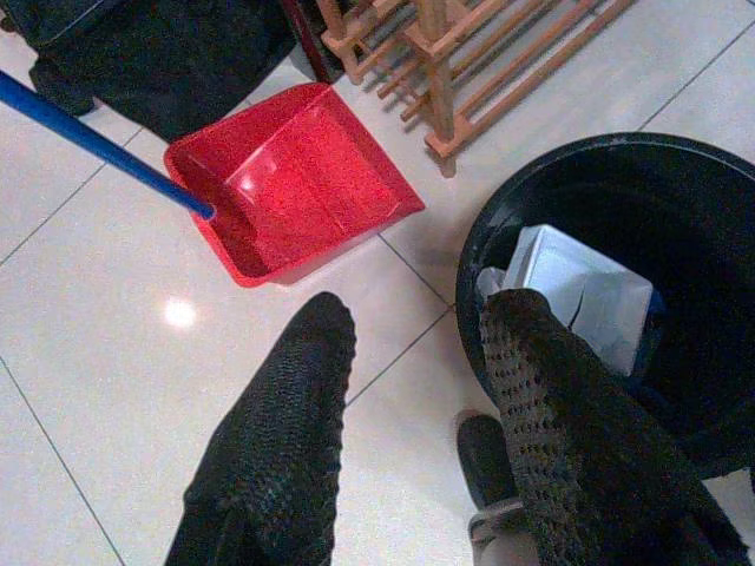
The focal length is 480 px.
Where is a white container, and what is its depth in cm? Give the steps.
Pixel: (586, 296)
Endpoints: (514, 257), (642, 332)
Apparent size = √((642 - 514)² + (332 - 257)²) = 148 px
True size ≈ 15.3 cm
Distance = focal length × true size / apparent size = 480 × 15.3 / 148 = 49.6 cm
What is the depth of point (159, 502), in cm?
65.7
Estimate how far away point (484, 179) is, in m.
0.674
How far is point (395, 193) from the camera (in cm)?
69.7
